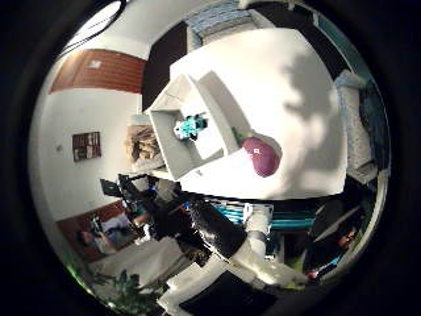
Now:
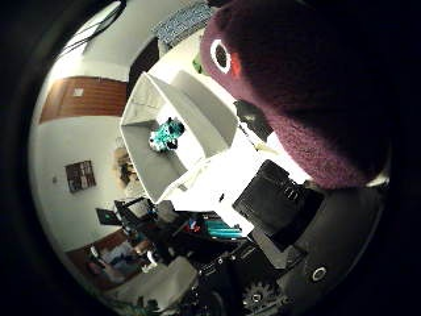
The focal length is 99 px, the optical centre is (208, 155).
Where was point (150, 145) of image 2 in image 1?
[175, 133]
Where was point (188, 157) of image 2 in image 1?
[204, 149]
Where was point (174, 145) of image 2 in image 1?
[194, 136]
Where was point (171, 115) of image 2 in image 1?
[198, 111]
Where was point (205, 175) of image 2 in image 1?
[216, 166]
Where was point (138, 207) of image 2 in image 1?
[141, 183]
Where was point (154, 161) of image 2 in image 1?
[176, 147]
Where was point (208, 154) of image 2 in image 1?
[228, 155]
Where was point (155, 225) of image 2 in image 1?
[154, 202]
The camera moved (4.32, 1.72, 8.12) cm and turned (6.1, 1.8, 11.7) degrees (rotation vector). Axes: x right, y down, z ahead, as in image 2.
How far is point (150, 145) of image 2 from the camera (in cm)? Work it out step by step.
In image 1: (175, 133)
Lens distortion: too large to triangulate
Estimated depth ≈ 34.0 cm
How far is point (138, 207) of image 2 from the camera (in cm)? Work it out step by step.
In image 1: (141, 183)
Lens distortion: too large to triangulate
Estimated depth ≈ 187.6 cm
